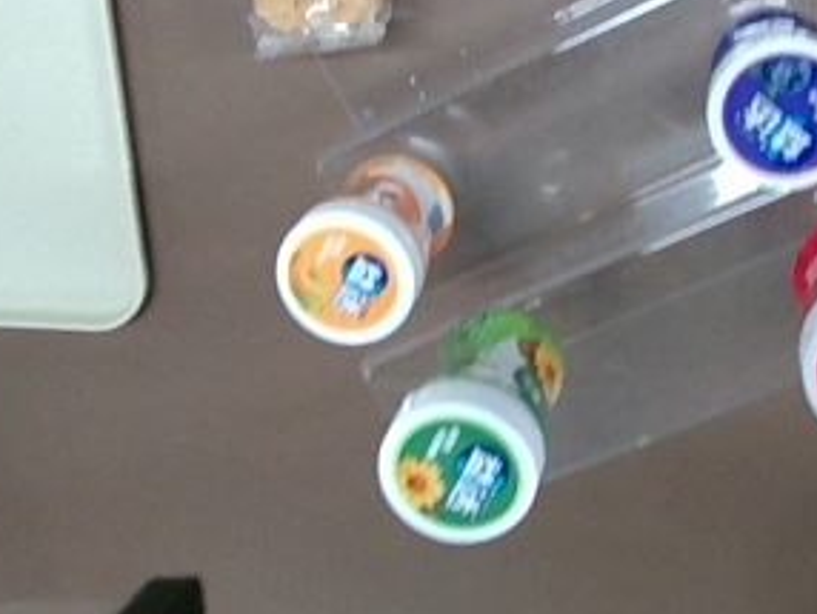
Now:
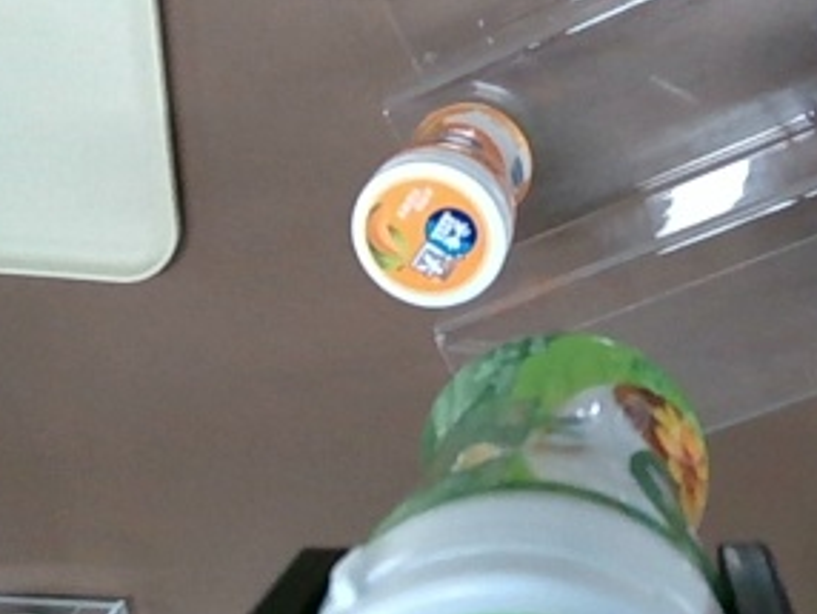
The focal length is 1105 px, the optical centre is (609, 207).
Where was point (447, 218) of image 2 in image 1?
[360, 262]
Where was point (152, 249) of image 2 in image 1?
[123, 298]
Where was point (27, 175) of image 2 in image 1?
[6, 233]
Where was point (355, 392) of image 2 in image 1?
[317, 428]
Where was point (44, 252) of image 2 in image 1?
[24, 305]
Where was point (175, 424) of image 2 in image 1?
[151, 463]
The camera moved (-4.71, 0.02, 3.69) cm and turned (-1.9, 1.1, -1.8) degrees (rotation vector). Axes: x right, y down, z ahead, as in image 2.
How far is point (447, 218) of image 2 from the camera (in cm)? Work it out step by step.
Same point in image 1: (360, 262)
Lens distortion: small
Without the rotation = (360, 262) rotated by (1.9, -1.1, 1.8) degrees = (337, 217)
Parallax in x = 337 - 447 = -110 px
Pixels from centre = 337 - 609 = -272 px
Depth = (focal length * move right - pixels from centre * move ahead) / parallax = (1105 * (-4.71) - (-272) * 3.69) / (-110) = (-5204.55 - (-1003.68)) / (-110) = -4200.87 / (-110) = 38.2 cm
